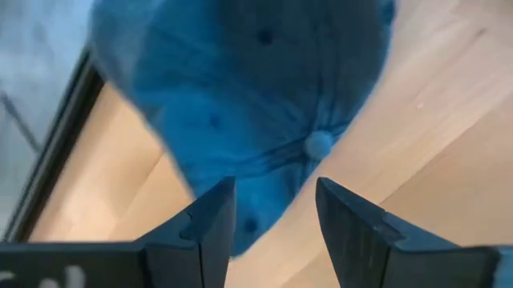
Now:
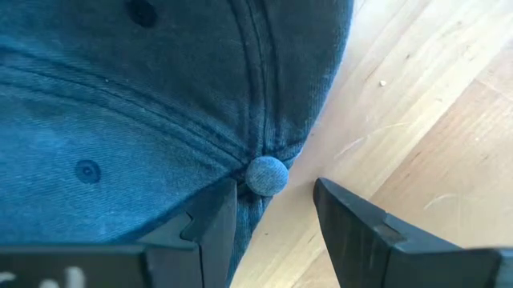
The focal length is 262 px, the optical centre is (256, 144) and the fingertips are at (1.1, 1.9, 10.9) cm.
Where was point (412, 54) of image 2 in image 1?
[444, 89]
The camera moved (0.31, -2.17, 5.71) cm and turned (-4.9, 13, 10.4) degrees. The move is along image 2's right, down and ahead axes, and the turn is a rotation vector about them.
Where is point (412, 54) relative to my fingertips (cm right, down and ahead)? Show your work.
Same point in image 1: (444, 89)
Lens distortion: small
With the camera's turn undone = (444, 89) rotated by (4.9, -13, -10.4) degrees = (356, 48)
Parallax in x = 356 - 412 = -56 px
Pixels from centre = 356 - 256 = 100 px
Depth = (focal length × move right - pixels from centre × move ahead) / parallax = (262 × 0.31 - 100 × 5.71) / (-56) = (81.22 - 571) / (-56) = -489.78 / (-56) = 8.7 cm
Right of the camera = (x - centre x) × depth / focal length = (412 - 256) × 8.7 / 262 = 5.2 cm
Down from the camera = (y - centre y) × depth / focal length = (54 - 144) × 8.7 / 262 = -3.0 cm
Offset = (right, down, depth) - fingertips = (5.2, -3.0, 8.7) - (1.1, 1.9, 10.9) = (4.1, -4.9, -2.2) cm
Between the fingers? no
